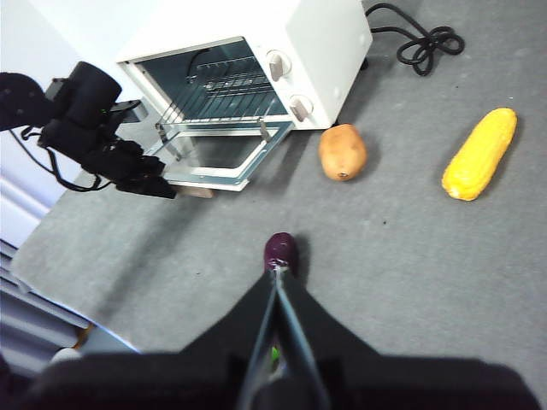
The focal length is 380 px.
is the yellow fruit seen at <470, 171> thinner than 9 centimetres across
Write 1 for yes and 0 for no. 1
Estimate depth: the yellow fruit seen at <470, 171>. Roughly 42.1 centimetres from the viewpoint.
